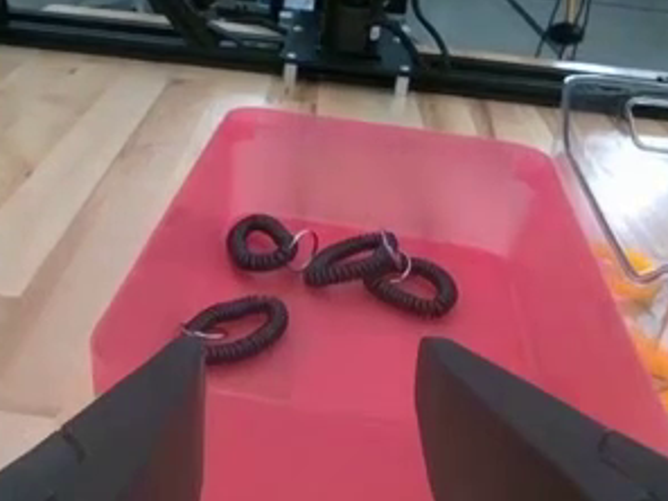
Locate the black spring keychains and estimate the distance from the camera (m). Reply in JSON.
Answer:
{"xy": [350, 256], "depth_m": 0.413}

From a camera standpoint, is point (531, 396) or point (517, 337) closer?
point (531, 396)

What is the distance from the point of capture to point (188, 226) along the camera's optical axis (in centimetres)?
36.2

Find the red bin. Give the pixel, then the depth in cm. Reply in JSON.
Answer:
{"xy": [438, 192], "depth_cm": 45.2}

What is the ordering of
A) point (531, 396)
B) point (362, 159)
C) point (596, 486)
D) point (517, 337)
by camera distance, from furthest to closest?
point (362, 159)
point (517, 337)
point (531, 396)
point (596, 486)

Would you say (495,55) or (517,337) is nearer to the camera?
(517,337)

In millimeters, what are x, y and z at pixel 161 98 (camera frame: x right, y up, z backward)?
(-151, 132, -620)

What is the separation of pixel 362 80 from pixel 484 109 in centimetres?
11.9

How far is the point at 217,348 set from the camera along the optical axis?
0.332 meters

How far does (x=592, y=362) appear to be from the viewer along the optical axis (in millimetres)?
298

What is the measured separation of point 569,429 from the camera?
0.078 meters

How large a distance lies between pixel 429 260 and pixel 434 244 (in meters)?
0.040

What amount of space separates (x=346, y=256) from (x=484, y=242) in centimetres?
9.8

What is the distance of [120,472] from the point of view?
6.4 cm

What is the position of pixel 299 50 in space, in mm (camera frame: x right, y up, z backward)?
(-36, 195, -711)

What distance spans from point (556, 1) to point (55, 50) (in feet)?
3.053

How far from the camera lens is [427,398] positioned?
0.101m

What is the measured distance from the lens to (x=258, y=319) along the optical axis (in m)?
0.365

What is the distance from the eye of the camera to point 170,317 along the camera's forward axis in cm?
34.3
